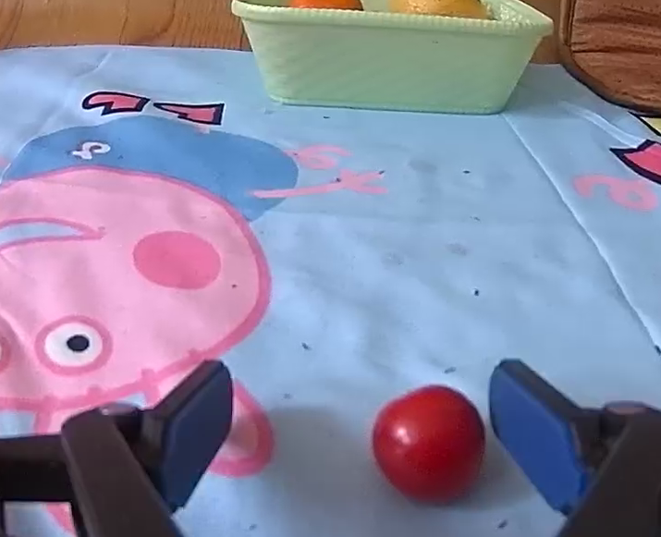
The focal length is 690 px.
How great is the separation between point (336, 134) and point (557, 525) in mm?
221

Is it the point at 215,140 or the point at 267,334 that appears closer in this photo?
the point at 267,334

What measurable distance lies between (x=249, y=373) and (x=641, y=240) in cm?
15.9

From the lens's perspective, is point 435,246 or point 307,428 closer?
point 307,428

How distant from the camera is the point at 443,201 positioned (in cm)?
26.8

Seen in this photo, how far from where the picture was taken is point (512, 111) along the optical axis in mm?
362

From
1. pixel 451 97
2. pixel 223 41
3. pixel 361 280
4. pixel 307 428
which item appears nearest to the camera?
pixel 307 428

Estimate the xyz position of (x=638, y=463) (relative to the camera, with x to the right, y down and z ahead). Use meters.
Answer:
(0.040, 0.027, 0.083)

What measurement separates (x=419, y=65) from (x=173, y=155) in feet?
0.43

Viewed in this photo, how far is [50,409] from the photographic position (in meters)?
0.17

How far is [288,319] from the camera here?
0.20 metres

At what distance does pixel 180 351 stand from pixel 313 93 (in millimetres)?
200

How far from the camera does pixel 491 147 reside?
12.34 inches

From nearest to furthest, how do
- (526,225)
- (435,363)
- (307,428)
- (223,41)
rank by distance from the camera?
(307,428), (435,363), (526,225), (223,41)

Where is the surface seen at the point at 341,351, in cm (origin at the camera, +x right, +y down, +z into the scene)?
(0.3, 2.3, 19.3)

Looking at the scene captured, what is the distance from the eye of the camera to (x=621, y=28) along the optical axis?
1.551ft

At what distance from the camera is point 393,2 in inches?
16.89

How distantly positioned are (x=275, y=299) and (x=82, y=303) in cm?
6.1

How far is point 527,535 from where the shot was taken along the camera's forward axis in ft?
0.47

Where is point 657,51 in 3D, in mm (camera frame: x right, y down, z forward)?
(252, -165, 470)

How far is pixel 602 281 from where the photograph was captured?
8.77 inches

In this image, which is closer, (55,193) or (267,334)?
(267,334)

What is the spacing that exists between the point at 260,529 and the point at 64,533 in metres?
0.04
